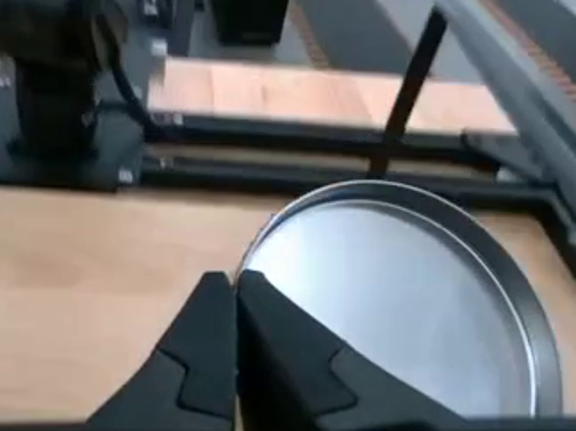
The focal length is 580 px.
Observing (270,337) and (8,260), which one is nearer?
(270,337)

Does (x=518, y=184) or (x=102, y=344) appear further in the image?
(x=518, y=184)

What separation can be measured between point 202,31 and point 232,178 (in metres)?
2.175

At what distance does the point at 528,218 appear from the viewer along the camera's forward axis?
473 mm

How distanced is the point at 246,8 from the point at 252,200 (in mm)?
2046

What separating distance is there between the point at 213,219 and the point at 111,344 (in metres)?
0.105

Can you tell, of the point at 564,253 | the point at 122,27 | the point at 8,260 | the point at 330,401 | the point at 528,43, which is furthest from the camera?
the point at 528,43

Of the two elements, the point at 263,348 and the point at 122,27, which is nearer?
the point at 263,348

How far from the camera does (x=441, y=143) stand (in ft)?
1.645

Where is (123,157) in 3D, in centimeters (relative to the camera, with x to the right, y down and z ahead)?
(-11.5, -4.0, 38.8)

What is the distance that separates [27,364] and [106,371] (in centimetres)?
3.5

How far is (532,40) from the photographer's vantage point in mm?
3471

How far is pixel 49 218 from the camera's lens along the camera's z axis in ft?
1.010

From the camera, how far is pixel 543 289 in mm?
418

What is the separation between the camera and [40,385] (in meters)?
0.237

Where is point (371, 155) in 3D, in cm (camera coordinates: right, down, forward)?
(6.5, -4.8, 48.2)

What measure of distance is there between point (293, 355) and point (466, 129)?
0.507 m

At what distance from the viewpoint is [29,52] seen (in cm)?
30.4

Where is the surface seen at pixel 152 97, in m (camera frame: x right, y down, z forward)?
(-0.118, -0.103, 0.485)

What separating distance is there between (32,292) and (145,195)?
12.9 cm

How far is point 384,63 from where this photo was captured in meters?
2.608

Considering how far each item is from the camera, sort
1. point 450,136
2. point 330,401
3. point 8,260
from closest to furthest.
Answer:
1. point 330,401
2. point 8,260
3. point 450,136

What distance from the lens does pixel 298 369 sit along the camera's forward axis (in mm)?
70
